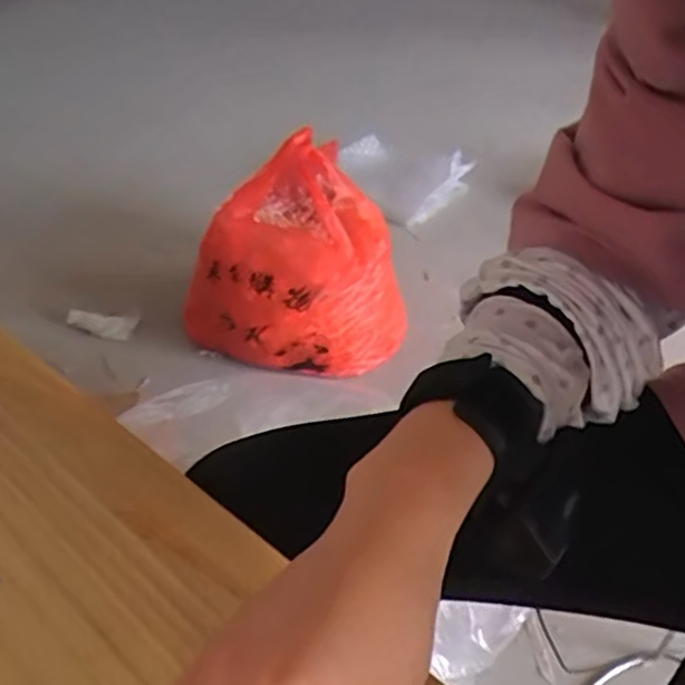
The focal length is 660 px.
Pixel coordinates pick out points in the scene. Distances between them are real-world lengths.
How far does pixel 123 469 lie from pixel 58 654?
0.362 feet

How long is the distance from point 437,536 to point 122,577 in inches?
6.80

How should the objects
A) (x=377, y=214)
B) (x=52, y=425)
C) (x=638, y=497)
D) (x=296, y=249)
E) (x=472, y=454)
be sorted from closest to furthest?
1. (x=472, y=454)
2. (x=638, y=497)
3. (x=52, y=425)
4. (x=296, y=249)
5. (x=377, y=214)

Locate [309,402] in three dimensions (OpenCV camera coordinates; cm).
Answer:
(-4.2, 7.6, 84.2)

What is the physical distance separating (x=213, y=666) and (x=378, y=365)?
1.044 meters

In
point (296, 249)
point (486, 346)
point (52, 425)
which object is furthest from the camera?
point (296, 249)

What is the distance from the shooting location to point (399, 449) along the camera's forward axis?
0.924 ft

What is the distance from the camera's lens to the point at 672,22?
240 mm

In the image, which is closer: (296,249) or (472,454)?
(472,454)

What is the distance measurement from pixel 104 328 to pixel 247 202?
1.638 ft

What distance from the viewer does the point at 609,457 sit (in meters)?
0.370

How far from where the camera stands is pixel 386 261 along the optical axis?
119.9cm

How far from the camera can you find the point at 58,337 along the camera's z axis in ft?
4.480

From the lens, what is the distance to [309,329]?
1.150 meters

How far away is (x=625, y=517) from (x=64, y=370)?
1.208 m

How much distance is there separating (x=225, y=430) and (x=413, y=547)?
57.6 cm

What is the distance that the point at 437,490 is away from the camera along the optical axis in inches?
10.16

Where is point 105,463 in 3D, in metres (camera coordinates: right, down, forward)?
(-0.140, 0.072, 0.391)

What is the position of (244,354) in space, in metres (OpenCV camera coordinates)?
(-0.182, 0.022, 1.230)

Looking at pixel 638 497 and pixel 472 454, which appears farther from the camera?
pixel 638 497

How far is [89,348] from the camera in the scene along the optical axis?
1.390 m

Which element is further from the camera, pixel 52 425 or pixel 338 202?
pixel 338 202

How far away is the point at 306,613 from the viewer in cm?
22.9
